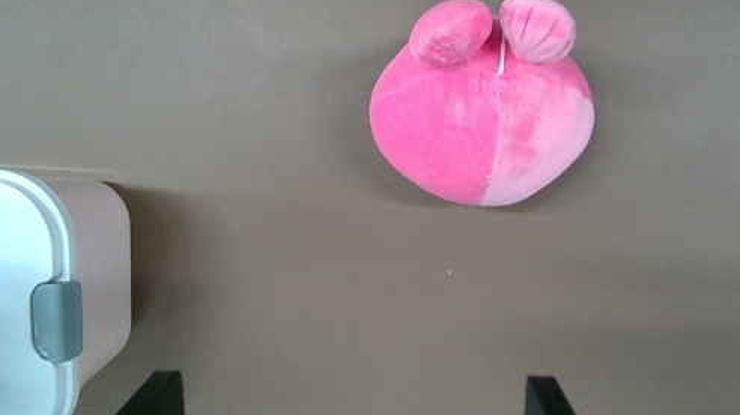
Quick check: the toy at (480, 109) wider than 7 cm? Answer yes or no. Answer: yes
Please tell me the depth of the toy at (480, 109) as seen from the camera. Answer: Seen from the camera, the toy at (480, 109) lies at a depth of 42.8 cm.
